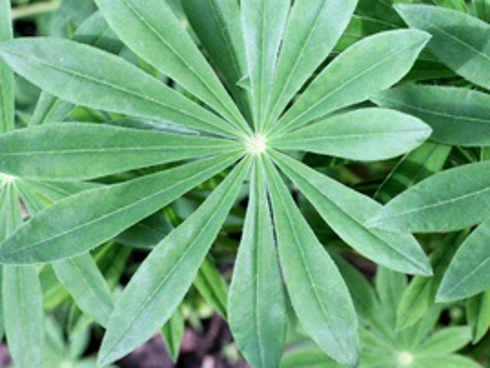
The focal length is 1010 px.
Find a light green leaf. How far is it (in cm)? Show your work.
Location: (104, 82)
Edges: (0, 46), (235, 132)
Apparent size = sqrt((235 - 0)^2 + (132 - 46)^2) = 250 px
True size ≈ 7.8 cm
Depth = focal length * true size / apparent size = 1010 * 7.8 / 250 = 31.5 cm
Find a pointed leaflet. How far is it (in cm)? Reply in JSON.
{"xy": [88, 150], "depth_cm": 31.3}
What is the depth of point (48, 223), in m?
0.307
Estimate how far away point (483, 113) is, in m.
0.311
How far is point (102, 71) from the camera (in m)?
0.317
